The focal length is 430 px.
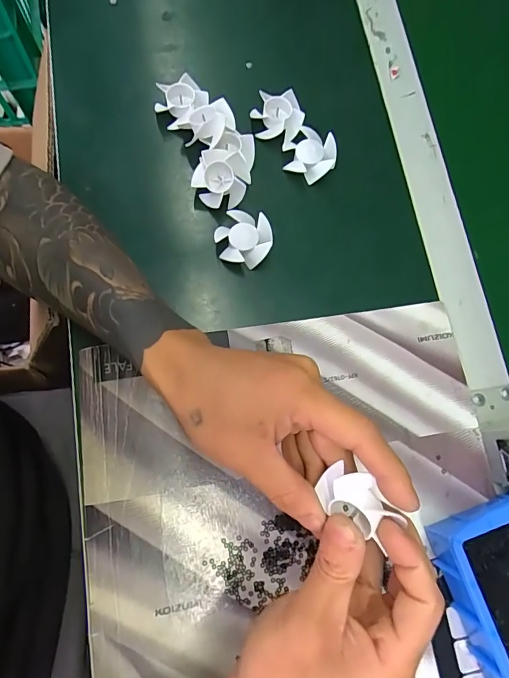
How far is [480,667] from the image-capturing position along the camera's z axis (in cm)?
29.1

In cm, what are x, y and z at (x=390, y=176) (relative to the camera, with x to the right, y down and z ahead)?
(12.3, -14.7, 38.7)

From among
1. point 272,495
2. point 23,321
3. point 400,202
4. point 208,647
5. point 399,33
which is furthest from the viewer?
point 23,321

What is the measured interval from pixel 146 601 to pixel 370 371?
22.7 cm

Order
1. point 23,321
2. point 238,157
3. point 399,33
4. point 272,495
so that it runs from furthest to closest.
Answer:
point 23,321, point 399,33, point 238,157, point 272,495

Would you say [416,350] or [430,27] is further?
[430,27]

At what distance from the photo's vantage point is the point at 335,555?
8.23 inches

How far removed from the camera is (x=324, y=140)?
365 millimetres

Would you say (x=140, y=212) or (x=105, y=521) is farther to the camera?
(x=140, y=212)

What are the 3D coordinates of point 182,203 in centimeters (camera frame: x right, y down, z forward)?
(-6.1, -11.5, 36.3)

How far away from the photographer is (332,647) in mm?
198

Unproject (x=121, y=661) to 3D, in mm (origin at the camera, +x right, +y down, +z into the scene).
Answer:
(-86, 208, 277)

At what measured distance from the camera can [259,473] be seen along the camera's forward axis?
0.723ft

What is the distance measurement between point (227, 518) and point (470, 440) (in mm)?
192

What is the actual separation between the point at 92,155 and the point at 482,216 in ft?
1.73

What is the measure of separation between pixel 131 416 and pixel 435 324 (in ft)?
0.82

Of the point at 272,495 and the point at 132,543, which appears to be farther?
the point at 132,543

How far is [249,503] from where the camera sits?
30.7 cm

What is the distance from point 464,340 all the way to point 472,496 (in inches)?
4.73

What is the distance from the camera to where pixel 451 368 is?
34.3 centimetres

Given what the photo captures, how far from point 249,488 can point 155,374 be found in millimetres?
122

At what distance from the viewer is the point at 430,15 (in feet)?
2.16

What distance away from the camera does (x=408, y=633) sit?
197 millimetres
